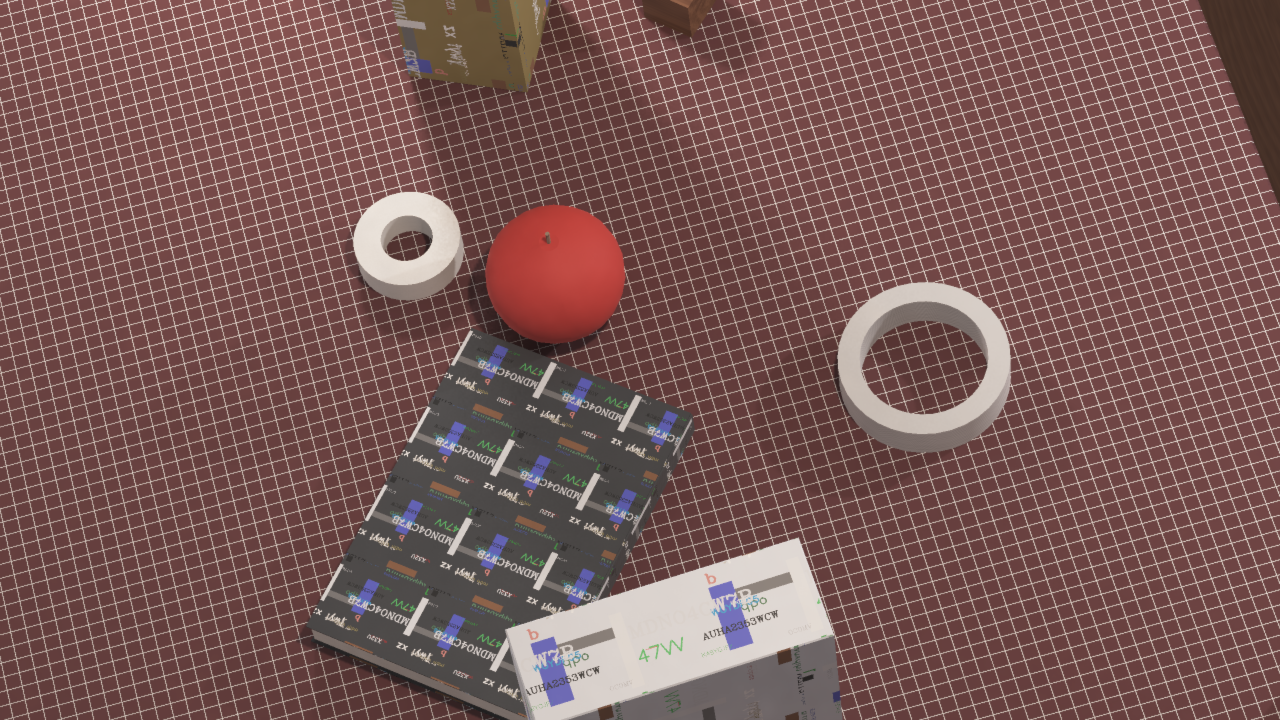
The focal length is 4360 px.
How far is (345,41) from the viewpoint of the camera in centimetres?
274.2

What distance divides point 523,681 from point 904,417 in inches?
14.50

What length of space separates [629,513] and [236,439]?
0.249 meters

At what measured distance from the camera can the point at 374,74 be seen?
8.951 feet

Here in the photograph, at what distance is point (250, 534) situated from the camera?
101.64 inches

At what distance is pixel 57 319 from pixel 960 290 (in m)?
0.551

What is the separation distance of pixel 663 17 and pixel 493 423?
0.999 feet

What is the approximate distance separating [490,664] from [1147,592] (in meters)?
0.381

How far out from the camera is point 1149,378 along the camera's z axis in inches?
101.68

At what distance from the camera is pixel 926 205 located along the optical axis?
104.38 inches

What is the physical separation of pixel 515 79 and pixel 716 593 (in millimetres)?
508

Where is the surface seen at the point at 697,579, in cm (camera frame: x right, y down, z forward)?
(3.0, 11.6, 231.1)

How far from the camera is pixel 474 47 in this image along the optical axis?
2.677 m

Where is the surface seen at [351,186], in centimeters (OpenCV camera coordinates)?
(-17.8, -10.7, 269.1)

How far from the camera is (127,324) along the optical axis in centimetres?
265.7

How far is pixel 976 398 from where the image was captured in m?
2.559

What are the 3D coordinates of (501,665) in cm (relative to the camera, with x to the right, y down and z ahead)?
(-8.0, 17.5, 250.4)

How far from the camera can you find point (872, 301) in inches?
102.17
